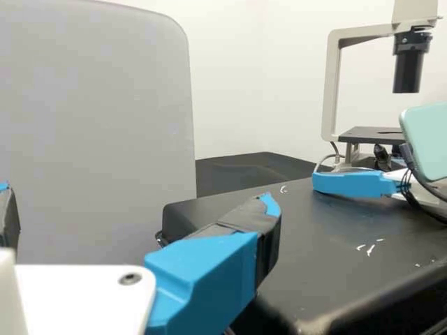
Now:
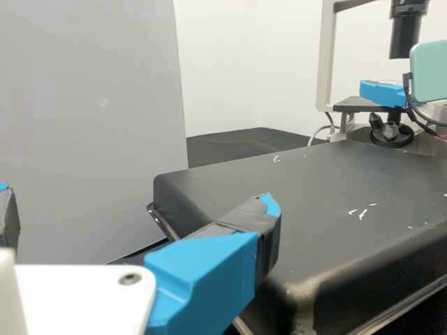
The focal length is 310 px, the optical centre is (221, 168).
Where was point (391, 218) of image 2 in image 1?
[399, 255]
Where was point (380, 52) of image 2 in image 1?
[383, 84]
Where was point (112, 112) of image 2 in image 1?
[126, 141]
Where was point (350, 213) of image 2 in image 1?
[358, 248]
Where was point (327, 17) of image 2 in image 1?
[332, 52]
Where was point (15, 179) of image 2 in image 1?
[31, 206]
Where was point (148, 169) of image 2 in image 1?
[158, 196]
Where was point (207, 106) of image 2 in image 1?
[214, 131]
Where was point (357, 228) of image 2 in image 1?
[365, 264]
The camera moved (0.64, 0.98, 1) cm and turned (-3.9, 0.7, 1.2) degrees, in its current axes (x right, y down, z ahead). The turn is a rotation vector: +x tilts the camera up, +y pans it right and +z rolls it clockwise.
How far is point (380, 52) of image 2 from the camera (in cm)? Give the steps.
Same point in image 1: (383, 84)
Lens distortion: small
With the camera's turn undone = (383, 84) rotated by (3.9, -0.7, -1.2) degrees = (380, 58)
Shift in y = 58 − 52 = 6 px, too small to triangulate
Estimated depth ≈ 84.5 cm
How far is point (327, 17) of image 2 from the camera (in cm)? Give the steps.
Same point in image 1: (332, 52)
Lens distortion: small
With the camera's turn undone = (332, 52) rotated by (3.9, -0.7, -1.2) degrees = (328, 25)
Shift in y = 25 − 17 = 8 px, too small to triangulate
Estimated depth ≈ 55.6 cm
